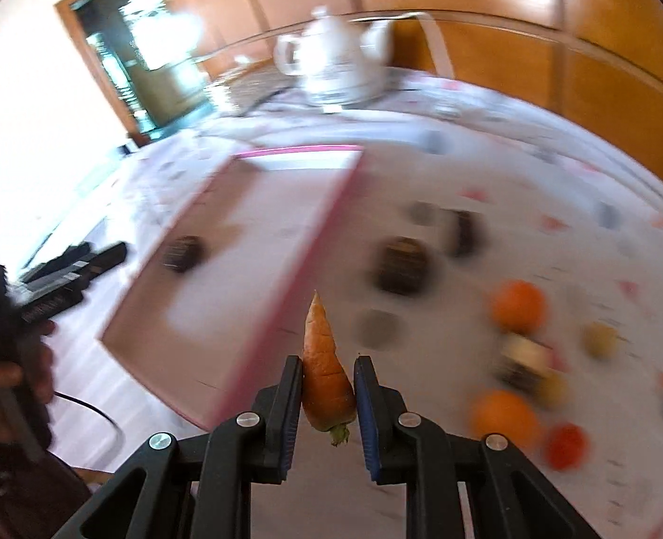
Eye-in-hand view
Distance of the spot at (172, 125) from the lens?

310.5 cm

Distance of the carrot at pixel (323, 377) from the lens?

10.2 cm

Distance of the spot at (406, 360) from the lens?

17.9 cm

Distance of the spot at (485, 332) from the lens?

17.7 cm

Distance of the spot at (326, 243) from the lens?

25.3 cm

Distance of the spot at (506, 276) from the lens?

19.8 cm

